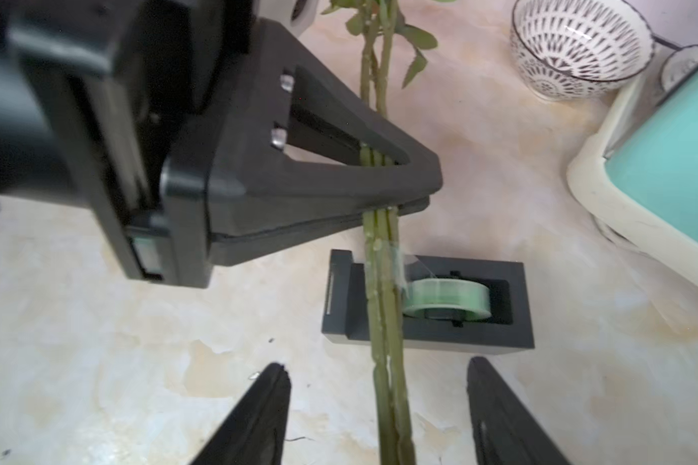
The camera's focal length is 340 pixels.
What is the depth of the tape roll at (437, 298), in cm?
18.2
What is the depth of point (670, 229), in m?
0.229
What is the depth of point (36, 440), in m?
0.200
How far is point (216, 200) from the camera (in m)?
0.076
